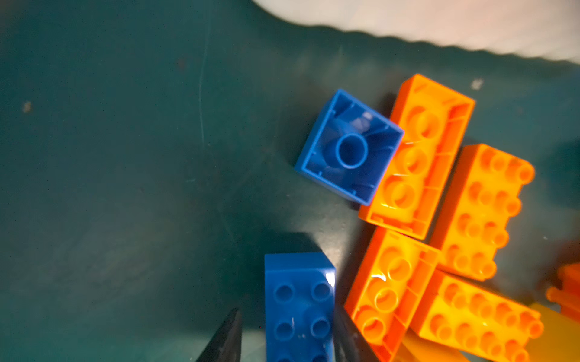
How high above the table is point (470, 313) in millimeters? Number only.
17
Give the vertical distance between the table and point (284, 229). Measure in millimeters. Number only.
0
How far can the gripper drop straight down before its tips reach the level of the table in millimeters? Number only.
15
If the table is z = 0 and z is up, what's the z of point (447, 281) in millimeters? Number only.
16
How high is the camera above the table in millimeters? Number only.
100
